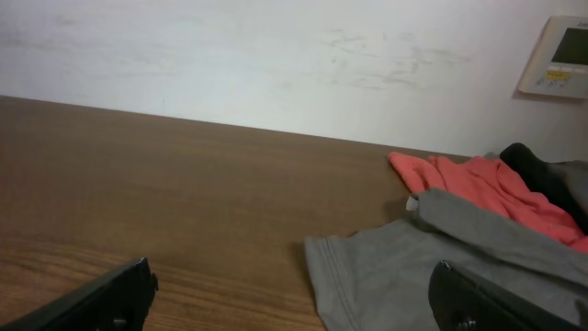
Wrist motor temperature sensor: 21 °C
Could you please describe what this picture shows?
Several pieces of crumpled fabric, including grey, red and black ones, lie on a brown wood-grain surface against a white wall, with dark gripper fingers at the bottom edge.

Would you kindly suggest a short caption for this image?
Crumpled cloths on a wooden surface, seen from between a gripper's fingers.

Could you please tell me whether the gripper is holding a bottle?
No, there is no bottle in the gripper.

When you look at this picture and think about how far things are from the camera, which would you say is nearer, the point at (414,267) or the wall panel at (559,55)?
The point at (414,267).

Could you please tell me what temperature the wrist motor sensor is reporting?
The wrist motor temperature sensor reads 21 °C.

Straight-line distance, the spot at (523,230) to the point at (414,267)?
5.1 inches.

